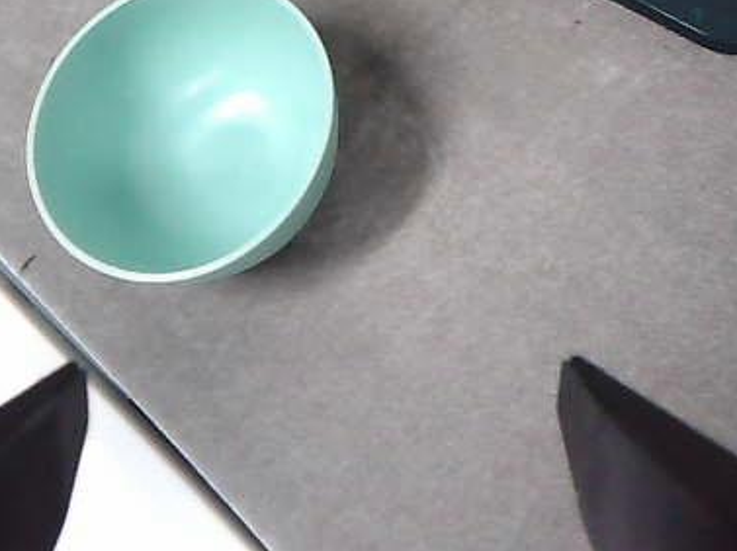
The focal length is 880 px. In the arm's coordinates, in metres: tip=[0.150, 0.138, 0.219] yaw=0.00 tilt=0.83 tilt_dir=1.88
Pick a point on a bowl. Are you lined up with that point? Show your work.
Bowl: at (186, 127)
Spot straight below the gripper: (505, 490)
Offset right in the picture ≈ -0.121 m
Offset up in the picture ≈ 0.146 m
Picture right, in the arm's axes = (cos(yaw), sin(yaw)) = (cos(0.00), sin(0.00)) = (1.000, 0.000)
Picture up, in the arm's axes = (-sin(yaw), cos(yaw)) = (0.000, 1.000)
Move = offset right * picture right + offset up * picture up = -0.121 * (1.000, 0.000) + 0.146 * (0.000, 1.000) = (-0.121, 0.146) m
New position = tip + move = (0.150, 0.138) + (-0.121, 0.146) = (0.029, 0.284) m
Length of the move = sqrt((-0.121)^2 + 0.146^2) = 0.190 m
Lined up (within 0.02 m)? 0.190 >= 0.02, so no
